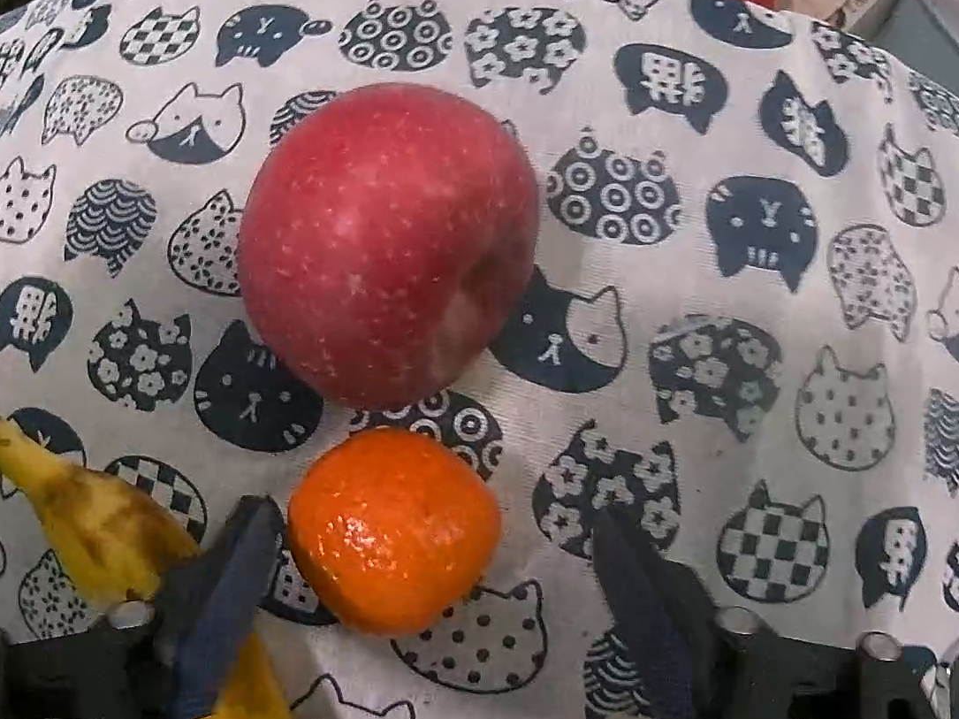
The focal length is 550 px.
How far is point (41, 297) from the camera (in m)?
0.16
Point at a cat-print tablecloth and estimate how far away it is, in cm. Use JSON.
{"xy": [762, 91], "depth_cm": 14.0}
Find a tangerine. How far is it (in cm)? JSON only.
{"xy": [395, 529], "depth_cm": 10.4}
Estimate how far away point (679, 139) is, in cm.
14.8
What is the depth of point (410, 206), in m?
0.09
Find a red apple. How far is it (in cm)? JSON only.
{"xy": [386, 241], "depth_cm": 9.4}
